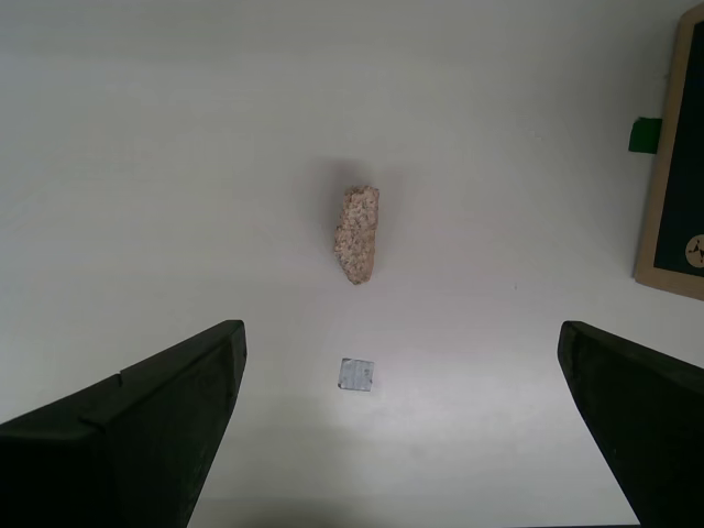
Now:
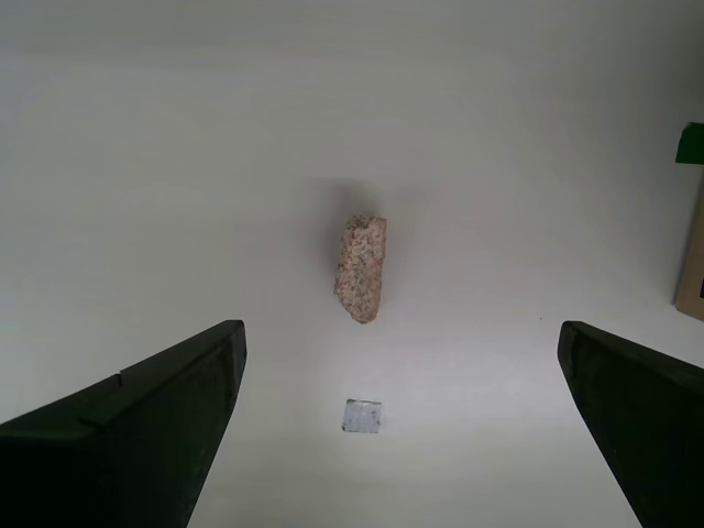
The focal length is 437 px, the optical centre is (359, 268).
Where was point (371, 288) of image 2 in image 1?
[365, 250]
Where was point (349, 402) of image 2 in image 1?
[344, 360]
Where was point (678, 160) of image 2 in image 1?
[630, 149]
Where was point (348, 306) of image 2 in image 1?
[344, 263]
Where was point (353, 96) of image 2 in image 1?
[352, 87]
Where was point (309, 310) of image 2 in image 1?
[310, 274]
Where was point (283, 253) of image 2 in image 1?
[288, 222]
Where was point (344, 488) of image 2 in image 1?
[339, 444]
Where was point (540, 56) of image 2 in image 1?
[510, 58]
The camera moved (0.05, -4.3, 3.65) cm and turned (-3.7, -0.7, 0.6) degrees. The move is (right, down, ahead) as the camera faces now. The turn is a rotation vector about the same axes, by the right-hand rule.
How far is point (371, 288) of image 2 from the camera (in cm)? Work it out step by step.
Same point in image 1: (365, 250)
Lens distortion: small
With the camera's turn undone = (365, 250) rotated by (3.7, 0.7, -0.6) degrees = (370, 222)
Parallax in y = 222 - 288 = -66 px
Pixels from centre = 222 - 268 = -46 px
Depth = (focal length · move down - pixels from centre · move ahead) / parallax = (437 · (-4.3) - (-46) · 3.65) / (-66) = (-1879.1 - (-167.9)) / (-66) = -1711.2 / (-66) = 25.9 cm
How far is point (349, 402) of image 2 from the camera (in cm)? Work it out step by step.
Same point in image 1: (344, 360)
Lens distortion: small
With the camera's turn undone = (344, 360) rotated by (3.7, 0.7, -0.6) degrees = (350, 331)
Parallax in y = 331 - 402 = -71 px
Pixels from centre = 331 - 268 = 63 px
Depth = (focal length · move down - pixels from centre · move ahead) / parallax = (437 · (-4.3) - 63 · 3.65) / (-71) = (-1879.1 - 229.95) / (-71) = -2109.05 / (-71) = 29.7 cm
